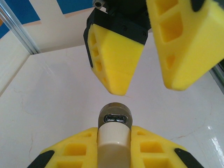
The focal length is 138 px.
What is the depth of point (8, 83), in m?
0.56
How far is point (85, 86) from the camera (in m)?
0.44
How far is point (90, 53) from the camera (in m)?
0.13
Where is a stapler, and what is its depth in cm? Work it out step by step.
Position in the image: (113, 143)
Edge pixels: (97, 134), (130, 136)
Size in the image = √((130 − 97)² + (136 − 134)²) = 33 px
Real size ≈ 1.9 cm
Distance = focal length × real size / size in the image = 138 × 1.9 / 33 = 7.9 cm
